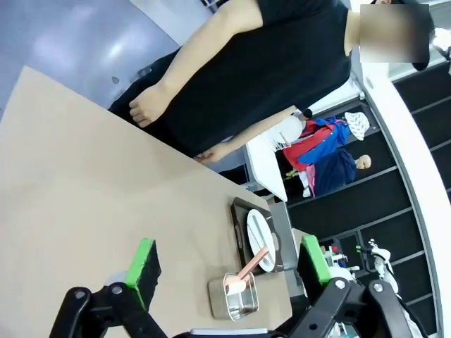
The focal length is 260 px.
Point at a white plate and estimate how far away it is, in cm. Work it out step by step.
Location: (261, 239)
Opposite edges: (253, 209), (269, 271)
Size in the image = sqrt((269 - 253)**2 + (271 - 209)**2) = 64 px
Actual size ~ 25.7 cm
Depth = focal length * actual size / size in the image = 260 * 25.7 / 64 = 104.4 cm
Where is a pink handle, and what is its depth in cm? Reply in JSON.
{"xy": [254, 260], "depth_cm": 64.6}
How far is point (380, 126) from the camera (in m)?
4.208
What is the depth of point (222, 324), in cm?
58.7
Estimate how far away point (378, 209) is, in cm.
409.6
